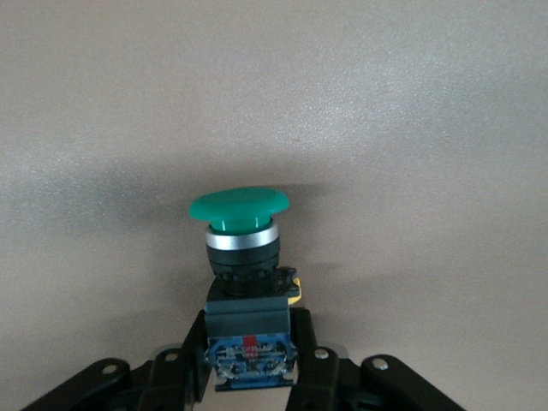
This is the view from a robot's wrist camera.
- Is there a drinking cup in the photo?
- No
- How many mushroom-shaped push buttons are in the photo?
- One
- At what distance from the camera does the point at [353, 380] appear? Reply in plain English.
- The camera's distance to the point at [353, 380] comes out to 109 mm.
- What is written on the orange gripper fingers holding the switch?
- The gripper fingers are black, not orange, and no writing can be seen on them.
